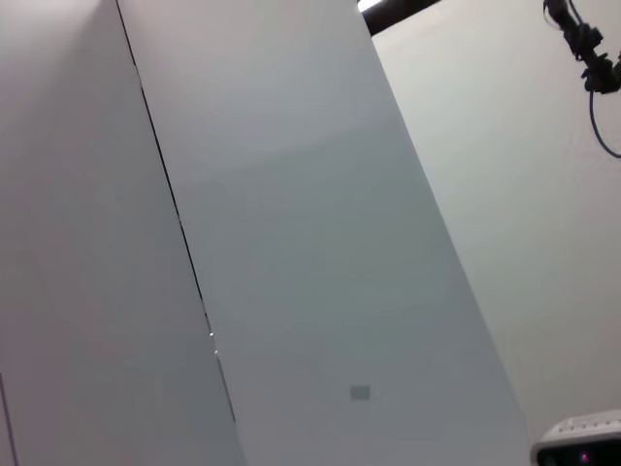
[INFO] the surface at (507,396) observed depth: 0.809 m
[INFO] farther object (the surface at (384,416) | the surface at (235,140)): The surface at (235,140)
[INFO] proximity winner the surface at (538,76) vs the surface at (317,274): The surface at (317,274)
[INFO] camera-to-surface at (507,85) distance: 2.100 m
